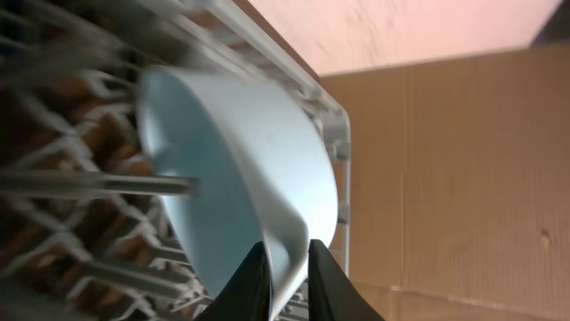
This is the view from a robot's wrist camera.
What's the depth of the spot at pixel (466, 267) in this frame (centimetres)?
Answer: 45 centimetres
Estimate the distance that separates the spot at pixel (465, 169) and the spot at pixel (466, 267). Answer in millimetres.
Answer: 153 millimetres
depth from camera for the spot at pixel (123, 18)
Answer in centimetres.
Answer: 18 centimetres
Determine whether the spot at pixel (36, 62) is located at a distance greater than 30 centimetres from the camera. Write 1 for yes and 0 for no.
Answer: 0
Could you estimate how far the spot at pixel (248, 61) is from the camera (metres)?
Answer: 0.24 metres
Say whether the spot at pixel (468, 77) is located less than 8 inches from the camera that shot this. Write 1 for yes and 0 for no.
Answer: 0
